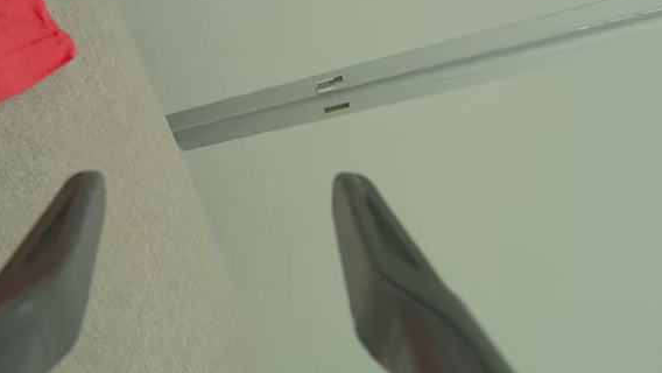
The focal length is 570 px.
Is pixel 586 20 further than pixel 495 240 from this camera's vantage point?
No

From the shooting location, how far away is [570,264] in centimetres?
94.7

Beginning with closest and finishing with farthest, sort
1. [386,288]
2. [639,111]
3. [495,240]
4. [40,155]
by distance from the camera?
[386,288]
[40,155]
[639,111]
[495,240]

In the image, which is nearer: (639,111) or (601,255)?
(639,111)

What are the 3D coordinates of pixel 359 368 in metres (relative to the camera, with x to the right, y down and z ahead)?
(0.048, 0.326, 1.068)

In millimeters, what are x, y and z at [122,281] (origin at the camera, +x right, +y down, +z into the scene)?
(-106, 50, 283)

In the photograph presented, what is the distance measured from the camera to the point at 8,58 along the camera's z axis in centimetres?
20.2

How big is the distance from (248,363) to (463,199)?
0.477 m

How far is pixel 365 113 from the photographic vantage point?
78.9 centimetres

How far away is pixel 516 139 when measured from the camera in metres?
0.827

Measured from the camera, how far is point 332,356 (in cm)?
105.8

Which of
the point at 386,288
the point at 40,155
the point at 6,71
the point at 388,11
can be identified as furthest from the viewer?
the point at 388,11

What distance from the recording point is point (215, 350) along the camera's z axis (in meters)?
0.414

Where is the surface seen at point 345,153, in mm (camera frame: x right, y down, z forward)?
(19, -47, 821)

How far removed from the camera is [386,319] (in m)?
0.088

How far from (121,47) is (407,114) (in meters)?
0.513

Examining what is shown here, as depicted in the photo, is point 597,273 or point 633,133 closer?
point 633,133

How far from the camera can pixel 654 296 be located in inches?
38.89

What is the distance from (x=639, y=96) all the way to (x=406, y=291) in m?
0.813

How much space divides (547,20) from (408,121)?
19.9 cm

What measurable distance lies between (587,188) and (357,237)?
0.847 m

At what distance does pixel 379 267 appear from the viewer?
0.090 meters
